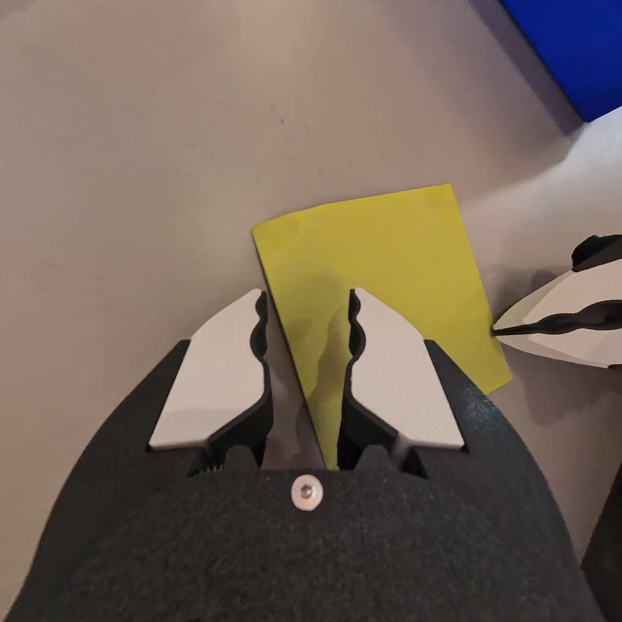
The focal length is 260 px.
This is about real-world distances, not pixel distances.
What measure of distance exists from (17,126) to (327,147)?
0.510ft

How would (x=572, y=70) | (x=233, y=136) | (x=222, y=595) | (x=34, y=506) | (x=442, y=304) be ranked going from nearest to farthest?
(x=222, y=595) → (x=34, y=506) → (x=233, y=136) → (x=442, y=304) → (x=572, y=70)

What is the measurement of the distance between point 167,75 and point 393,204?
5.92 inches

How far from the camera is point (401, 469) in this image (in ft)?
0.216

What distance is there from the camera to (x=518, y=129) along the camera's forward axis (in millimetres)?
220

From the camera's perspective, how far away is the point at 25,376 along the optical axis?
0.115 meters

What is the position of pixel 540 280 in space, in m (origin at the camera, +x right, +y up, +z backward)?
(0.187, 0.025, -0.213)

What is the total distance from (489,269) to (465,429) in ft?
0.580

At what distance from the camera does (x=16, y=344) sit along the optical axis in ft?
0.377

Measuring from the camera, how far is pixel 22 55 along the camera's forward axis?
0.409 feet

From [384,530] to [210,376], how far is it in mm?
57

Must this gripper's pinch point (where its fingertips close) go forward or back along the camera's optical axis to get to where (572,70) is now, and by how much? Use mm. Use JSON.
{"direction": "forward", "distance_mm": 82}

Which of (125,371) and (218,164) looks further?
(218,164)

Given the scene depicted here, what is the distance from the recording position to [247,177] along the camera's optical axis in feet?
0.496

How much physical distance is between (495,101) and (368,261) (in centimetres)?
18.7

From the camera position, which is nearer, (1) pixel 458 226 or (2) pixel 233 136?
(2) pixel 233 136

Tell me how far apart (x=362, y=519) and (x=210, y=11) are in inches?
9.71

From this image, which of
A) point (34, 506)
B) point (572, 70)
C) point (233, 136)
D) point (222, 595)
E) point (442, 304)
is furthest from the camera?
point (572, 70)

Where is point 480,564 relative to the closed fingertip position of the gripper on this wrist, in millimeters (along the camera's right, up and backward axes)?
(28, -49, 102)

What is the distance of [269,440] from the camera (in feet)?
0.468

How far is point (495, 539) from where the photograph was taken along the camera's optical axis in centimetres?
4.3

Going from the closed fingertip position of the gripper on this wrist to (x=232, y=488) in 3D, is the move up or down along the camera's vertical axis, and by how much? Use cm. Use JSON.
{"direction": "down", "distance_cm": 4.3}

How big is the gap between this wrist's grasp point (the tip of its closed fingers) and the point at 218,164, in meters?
0.089

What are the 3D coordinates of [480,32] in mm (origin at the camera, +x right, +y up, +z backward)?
(140, 230, -216)

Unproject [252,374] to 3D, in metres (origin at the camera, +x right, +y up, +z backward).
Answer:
(-0.018, -0.019, -0.078)

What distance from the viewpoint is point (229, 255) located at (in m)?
0.145

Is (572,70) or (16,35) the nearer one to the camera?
(16,35)
